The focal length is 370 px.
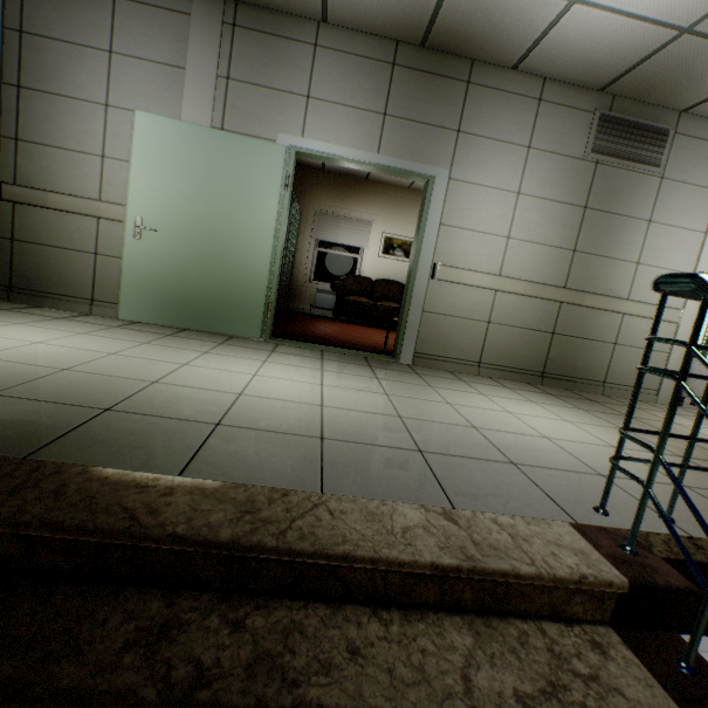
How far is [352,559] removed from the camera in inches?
42.4

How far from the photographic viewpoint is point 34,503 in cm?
105

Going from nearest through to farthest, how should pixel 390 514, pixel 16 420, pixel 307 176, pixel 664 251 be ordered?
1. pixel 390 514
2. pixel 16 420
3. pixel 664 251
4. pixel 307 176

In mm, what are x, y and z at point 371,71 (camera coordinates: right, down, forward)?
(183, -2921, 3815)

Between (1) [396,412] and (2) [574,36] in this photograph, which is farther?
(2) [574,36]

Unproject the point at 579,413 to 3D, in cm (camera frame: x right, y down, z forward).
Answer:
(204, 53, 339)

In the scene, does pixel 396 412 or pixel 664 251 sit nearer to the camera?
pixel 396 412

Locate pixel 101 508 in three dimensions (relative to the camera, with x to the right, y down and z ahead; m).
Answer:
(-0.72, 0.44, 1.08)

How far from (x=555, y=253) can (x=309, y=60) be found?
3.38 m

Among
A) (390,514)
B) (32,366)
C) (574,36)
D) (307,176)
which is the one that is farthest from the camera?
(307,176)

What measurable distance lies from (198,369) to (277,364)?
2.38ft

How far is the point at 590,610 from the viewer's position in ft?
3.98

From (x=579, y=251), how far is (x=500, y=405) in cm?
244

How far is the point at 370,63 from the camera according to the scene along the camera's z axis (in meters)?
3.80

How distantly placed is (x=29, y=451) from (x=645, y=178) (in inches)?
229

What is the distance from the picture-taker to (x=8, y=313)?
11.0 feet

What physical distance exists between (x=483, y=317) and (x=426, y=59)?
2.81 m

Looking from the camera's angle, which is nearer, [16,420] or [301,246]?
[16,420]

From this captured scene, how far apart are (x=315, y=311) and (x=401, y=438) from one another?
736cm

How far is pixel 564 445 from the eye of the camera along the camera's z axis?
2409mm

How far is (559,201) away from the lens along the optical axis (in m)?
4.22

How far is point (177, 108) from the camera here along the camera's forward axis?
3722 millimetres

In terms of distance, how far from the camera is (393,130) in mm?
3935
